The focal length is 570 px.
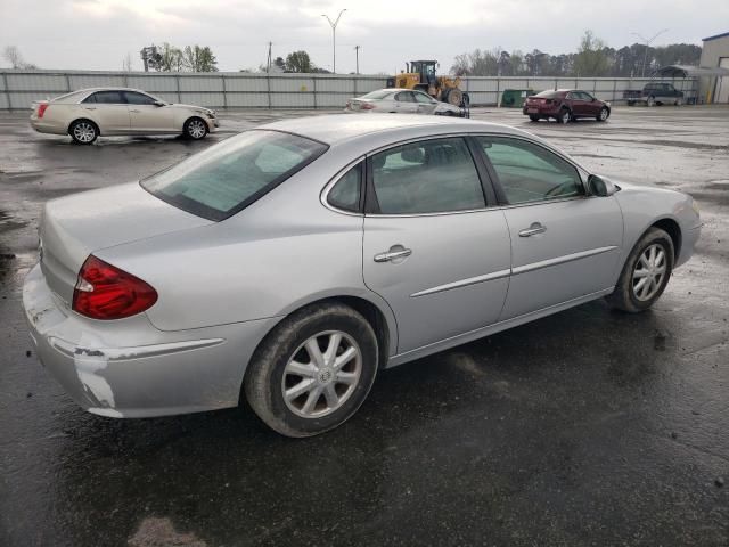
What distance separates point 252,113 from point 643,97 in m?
33.6

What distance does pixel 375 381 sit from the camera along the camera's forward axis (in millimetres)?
3512

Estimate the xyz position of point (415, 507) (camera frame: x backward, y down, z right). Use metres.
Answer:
(-2.43, 0.99, 0.22)

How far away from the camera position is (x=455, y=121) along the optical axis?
11.6 ft

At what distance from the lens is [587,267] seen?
3922 millimetres

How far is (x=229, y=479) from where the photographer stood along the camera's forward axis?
2586 millimetres

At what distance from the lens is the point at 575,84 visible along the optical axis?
52.2 metres

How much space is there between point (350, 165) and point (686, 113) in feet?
137

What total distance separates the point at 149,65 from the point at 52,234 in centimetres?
8183

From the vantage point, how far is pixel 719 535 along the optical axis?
230cm

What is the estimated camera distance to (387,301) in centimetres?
294

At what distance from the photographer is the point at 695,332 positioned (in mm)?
4230

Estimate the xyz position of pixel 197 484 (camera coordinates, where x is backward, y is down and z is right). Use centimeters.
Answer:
(-255, 94, -74)

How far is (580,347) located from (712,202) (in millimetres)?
6427

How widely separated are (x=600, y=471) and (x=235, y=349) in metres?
1.78

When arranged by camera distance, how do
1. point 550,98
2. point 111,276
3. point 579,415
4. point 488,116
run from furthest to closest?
point 488,116
point 550,98
point 579,415
point 111,276

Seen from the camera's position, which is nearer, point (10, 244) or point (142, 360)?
point (142, 360)

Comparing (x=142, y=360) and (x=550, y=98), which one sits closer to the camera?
(x=142, y=360)

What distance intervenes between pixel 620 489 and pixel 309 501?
4.54ft

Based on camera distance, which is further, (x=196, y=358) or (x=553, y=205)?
(x=553, y=205)

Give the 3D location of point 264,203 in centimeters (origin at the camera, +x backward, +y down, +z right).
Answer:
(-275, -34, -48)

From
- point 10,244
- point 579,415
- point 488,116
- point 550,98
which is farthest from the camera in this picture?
point 488,116

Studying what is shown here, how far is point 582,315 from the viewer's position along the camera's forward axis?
4570mm
